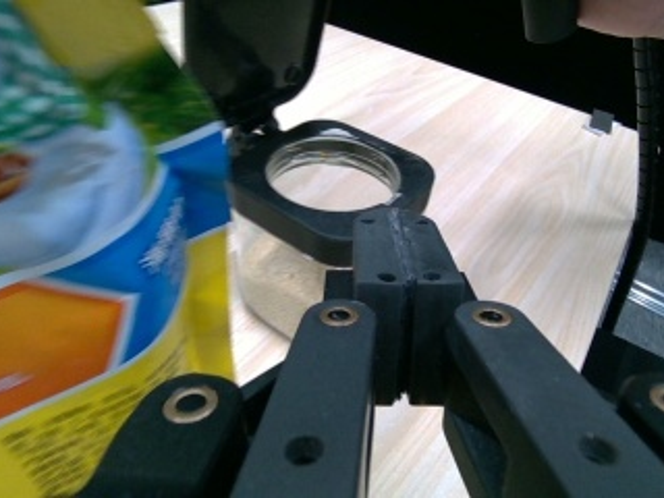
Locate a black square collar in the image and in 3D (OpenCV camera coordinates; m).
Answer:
(409,175), at (0.034, -0.032, 0.197)

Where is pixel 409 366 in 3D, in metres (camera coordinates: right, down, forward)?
(0.015, 0.022, 0.086)

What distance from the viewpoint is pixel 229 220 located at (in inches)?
4.63

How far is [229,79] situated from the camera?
19.3 centimetres

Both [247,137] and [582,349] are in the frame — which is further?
[582,349]

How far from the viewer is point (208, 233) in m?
0.12

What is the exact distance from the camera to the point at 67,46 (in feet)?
0.24

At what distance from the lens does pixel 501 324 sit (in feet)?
0.23

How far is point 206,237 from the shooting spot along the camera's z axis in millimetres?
117

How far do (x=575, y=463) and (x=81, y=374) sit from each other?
0.09m

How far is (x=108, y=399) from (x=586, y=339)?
0.23 meters

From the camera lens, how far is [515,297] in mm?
259

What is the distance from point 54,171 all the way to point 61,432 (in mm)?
60

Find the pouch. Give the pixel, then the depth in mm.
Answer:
[54,258], 83 mm

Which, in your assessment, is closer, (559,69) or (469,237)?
(469,237)

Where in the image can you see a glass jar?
[277, 281]

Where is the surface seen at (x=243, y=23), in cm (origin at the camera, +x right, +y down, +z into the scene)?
(-3.5, -9.1, 18.4)

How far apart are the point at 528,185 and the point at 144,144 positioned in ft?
1.05

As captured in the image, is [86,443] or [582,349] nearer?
[86,443]

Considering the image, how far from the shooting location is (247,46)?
0.19m
